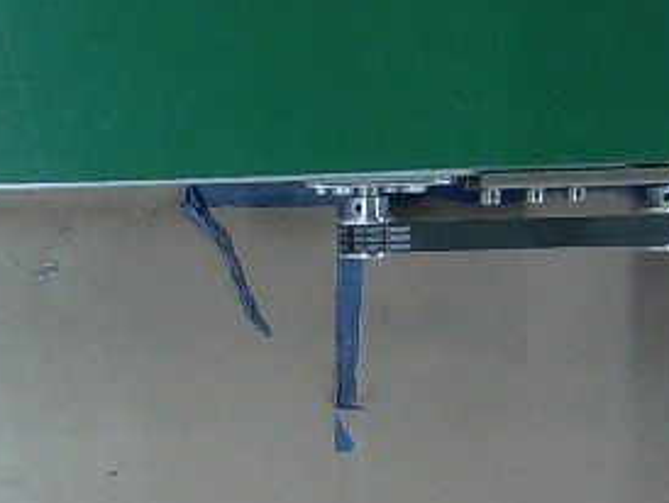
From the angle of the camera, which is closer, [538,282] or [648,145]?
[648,145]

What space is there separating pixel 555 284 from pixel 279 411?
119 mm

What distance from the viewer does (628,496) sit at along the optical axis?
0.458 meters

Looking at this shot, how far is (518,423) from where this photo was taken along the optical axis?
0.453 m

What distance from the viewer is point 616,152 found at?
0.382m

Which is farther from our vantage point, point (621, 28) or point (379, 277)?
point (379, 277)

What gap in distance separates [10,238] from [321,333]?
126 millimetres

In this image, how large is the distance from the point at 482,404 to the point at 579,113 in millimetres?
128

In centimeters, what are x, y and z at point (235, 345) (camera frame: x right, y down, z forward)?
(-3.9, 3.7, 44.1)

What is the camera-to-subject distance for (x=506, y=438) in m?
0.453

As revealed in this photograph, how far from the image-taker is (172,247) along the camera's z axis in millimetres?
437

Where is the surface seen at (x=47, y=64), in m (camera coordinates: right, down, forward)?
(-0.092, -0.060, 0.364)

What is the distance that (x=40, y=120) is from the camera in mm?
363

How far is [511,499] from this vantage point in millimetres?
454

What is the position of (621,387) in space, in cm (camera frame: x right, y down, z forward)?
(11.3, 5.4, 45.7)

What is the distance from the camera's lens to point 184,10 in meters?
0.369

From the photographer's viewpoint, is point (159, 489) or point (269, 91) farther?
point (159, 489)

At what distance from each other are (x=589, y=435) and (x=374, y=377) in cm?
8.9

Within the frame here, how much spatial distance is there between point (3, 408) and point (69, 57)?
147 millimetres

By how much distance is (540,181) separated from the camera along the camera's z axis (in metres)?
0.377

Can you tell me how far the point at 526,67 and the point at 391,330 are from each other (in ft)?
0.389
